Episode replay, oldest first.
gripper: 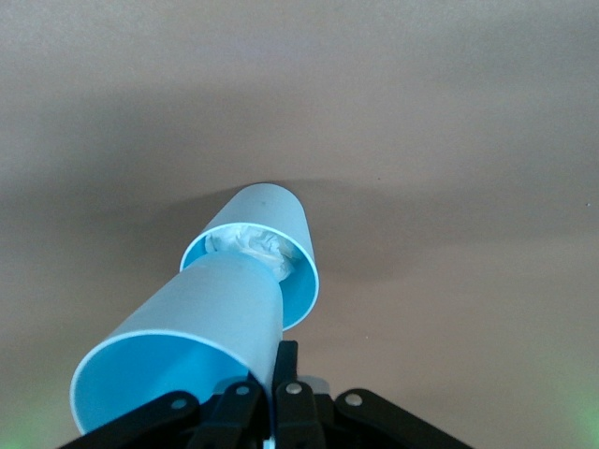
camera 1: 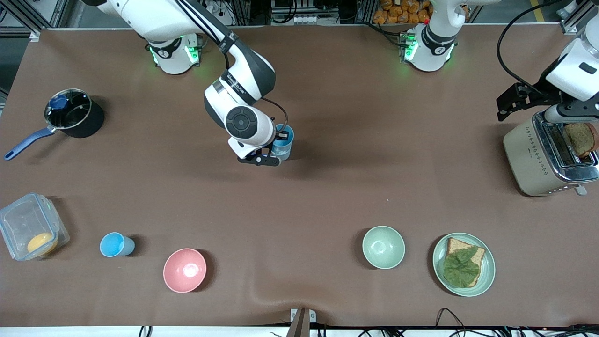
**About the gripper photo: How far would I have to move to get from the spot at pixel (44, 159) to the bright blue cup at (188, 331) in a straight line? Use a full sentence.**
distance from the spot at pixel (44, 159) to the bright blue cup at (188, 331) is roughly 20.4 centimetres

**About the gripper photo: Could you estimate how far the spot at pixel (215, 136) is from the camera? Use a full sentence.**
The distance between the lens and the spot at pixel (215, 136) is 24.0 centimetres.

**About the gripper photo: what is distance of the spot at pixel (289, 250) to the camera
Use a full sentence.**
Along the camera's viewing axis, the spot at pixel (289, 250) is 21.5 centimetres out.

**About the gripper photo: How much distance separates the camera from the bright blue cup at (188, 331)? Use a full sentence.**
Looking through the camera, the bright blue cup at (188, 331) is about 11.8 centimetres away.

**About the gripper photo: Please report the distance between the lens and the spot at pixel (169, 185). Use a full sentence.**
The spot at pixel (169, 185) has a depth from the camera of 25.5 centimetres.

